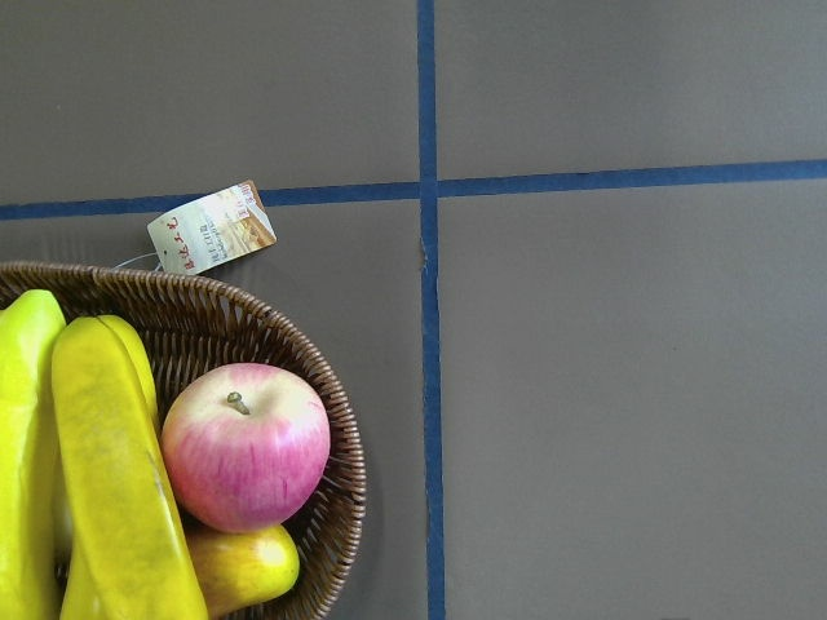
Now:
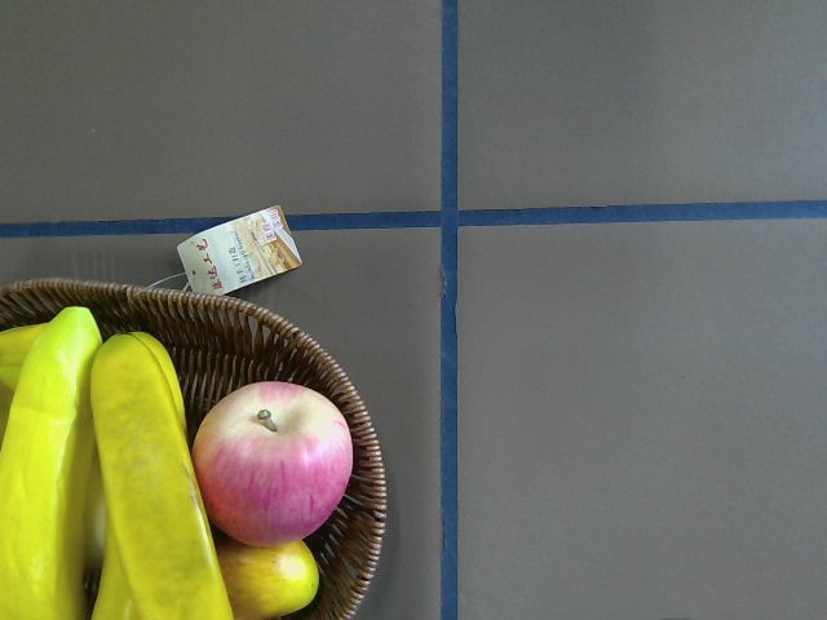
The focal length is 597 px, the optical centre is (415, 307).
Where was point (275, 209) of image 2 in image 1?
[247, 185]
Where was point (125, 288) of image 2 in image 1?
[91, 270]
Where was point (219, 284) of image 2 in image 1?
[190, 264]
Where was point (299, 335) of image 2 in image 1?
[271, 314]
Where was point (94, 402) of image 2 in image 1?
[55, 387]
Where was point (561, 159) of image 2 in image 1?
[544, 123]
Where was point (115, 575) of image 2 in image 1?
[80, 565]
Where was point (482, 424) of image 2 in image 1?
[466, 403]
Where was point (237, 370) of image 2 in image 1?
[212, 352]
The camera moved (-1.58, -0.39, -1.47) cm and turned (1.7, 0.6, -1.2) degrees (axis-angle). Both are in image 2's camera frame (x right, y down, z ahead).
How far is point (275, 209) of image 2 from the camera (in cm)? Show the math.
Match in image 1: (247, 185)
Lens distortion: small
With the camera's turn undone = (247, 185) rotated by (-1.7, -0.6, 1.2) degrees = (244, 199)
Disparity in x = 244 - 275 = -31 px
Pixels from centre = 244 - 415 = -171 px
Depth = (focal length * move right - pixels from centre * move ahead) / disparity = (597 * (-1.58) - (-171) * (-1.47)) / (-31) = (-943.26 - 251.37) / (-31) = -1194.63 / (-31) = 38.5 cm
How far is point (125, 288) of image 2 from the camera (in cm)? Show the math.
Match in image 1: (91, 270)
Lens distortion: small
With the camera's turn undone = (91, 270) rotated by (-1.7, -0.6, 1.2) degrees = (84, 281)
Disparity in x = 84 - 125 = -41 px
Pixels from centre = 84 - 415 = -331 px
Depth = (focal length * move right - pixels from centre * move ahead) / disparity = (597 * (-1.58) - (-331) * (-1.47)) / (-41) = (-943.26 - 486.57) / (-41) = -1429.83 / (-41) = 34.9 cm
